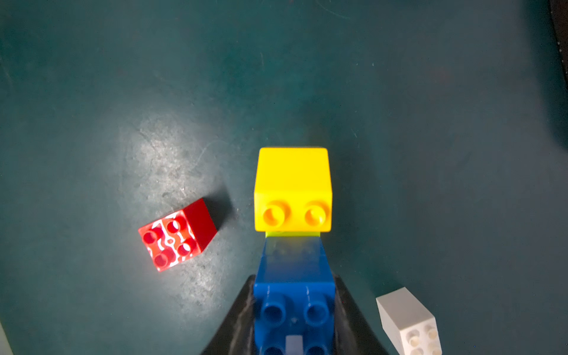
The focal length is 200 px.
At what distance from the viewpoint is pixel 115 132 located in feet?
0.546

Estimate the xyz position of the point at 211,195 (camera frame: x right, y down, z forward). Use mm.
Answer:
(-66, 17, 178)

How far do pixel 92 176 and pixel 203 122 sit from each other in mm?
101

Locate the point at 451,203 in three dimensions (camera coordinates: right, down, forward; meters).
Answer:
(0.171, 0.027, 0.205)

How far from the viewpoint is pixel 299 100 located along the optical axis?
182 mm

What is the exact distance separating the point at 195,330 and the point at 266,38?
254mm

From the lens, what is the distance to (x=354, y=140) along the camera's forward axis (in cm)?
19.0

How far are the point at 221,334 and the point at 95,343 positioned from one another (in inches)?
7.91

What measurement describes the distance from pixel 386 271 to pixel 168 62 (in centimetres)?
27.1

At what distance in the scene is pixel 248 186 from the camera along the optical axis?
0.594 ft

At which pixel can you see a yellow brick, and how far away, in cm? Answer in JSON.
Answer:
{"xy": [292, 181], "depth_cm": 9.9}

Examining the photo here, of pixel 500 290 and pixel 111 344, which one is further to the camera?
pixel 500 290

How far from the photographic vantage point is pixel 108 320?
0.174 m

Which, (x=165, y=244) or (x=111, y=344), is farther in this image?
(x=111, y=344)

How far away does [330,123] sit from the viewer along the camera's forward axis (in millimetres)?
186

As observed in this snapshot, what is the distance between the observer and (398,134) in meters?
0.195

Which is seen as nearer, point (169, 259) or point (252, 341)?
point (252, 341)

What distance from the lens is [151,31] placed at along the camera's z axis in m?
0.165
